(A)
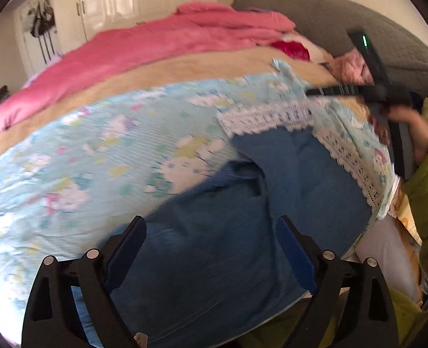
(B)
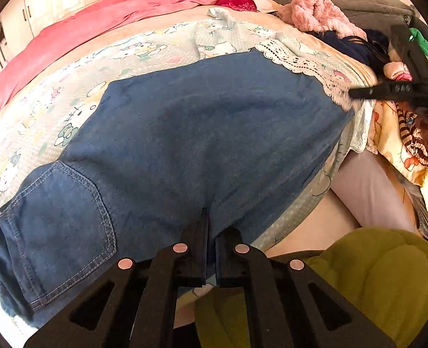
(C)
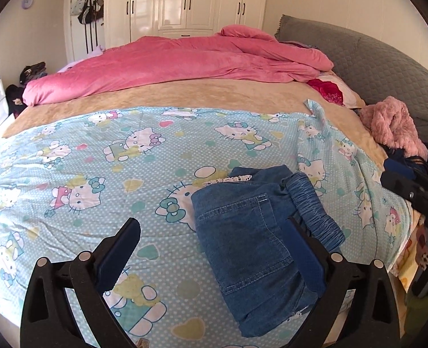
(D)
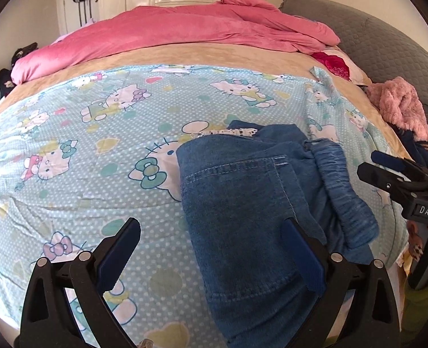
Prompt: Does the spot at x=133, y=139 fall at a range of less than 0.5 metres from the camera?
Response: yes

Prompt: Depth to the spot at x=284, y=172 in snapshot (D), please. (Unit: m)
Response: 0.137 metres

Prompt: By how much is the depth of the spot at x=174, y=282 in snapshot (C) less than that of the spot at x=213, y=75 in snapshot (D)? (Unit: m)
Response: 0.164 metres

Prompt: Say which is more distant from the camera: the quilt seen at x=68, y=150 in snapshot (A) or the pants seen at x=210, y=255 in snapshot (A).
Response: the quilt

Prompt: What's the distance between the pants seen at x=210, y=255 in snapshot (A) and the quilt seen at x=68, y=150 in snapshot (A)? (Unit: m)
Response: 0.357 metres

